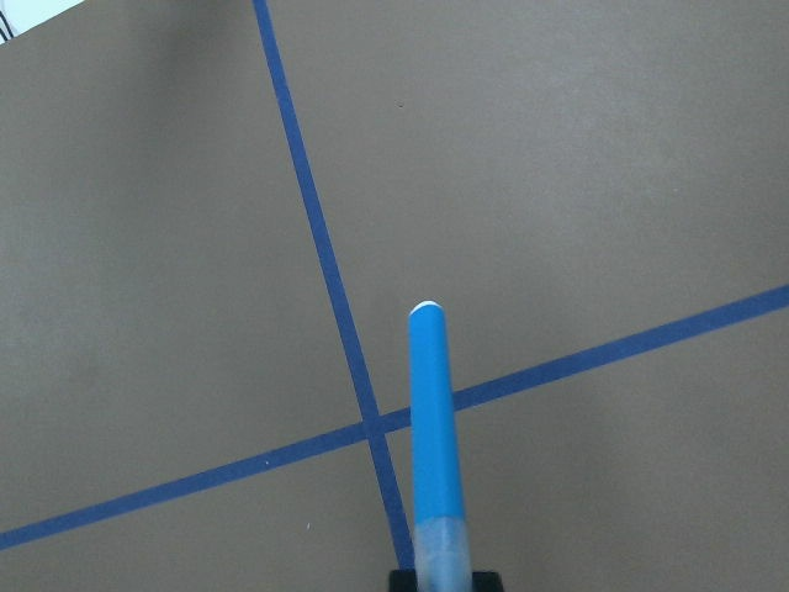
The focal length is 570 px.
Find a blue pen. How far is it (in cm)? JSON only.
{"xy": [439, 533], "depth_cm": 16.2}
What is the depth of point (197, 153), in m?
0.40
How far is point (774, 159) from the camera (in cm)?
29.6
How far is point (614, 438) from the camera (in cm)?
28.4
